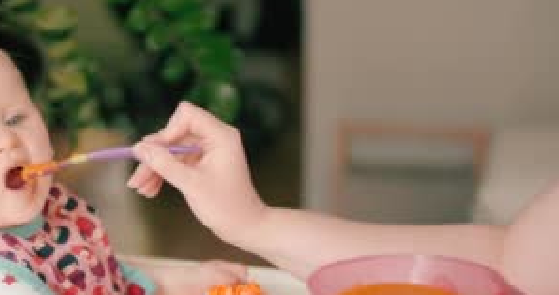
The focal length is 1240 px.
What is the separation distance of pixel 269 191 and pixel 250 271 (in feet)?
9.91

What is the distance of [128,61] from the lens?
5.80 m

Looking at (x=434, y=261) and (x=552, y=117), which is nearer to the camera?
(x=434, y=261)

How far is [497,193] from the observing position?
9.71 feet

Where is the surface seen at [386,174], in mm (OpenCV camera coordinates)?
(336, 84, 3934)

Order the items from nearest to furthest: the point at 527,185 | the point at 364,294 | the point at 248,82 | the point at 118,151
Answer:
1. the point at 364,294
2. the point at 118,151
3. the point at 527,185
4. the point at 248,82

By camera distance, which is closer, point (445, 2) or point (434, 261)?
point (434, 261)

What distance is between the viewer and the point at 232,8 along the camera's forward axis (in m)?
6.21

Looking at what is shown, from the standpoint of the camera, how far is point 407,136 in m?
4.01

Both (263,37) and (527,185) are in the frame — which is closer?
(527,185)

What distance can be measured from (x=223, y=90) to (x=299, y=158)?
321 centimetres

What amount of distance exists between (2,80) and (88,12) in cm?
495

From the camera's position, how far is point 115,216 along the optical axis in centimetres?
423

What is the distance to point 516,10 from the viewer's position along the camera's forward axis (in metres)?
3.98

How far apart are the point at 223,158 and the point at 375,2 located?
2764 millimetres

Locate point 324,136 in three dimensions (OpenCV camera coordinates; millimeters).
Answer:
(146, -37, 4123)

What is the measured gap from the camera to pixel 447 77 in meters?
4.05

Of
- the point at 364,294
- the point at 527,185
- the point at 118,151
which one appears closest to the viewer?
the point at 364,294

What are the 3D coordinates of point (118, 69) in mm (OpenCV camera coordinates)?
(-743, -362, 5712)

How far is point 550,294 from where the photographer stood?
135 centimetres

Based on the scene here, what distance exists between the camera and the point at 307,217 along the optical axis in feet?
4.61

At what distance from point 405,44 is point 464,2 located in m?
0.22

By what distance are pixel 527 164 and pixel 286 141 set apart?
94.4 inches
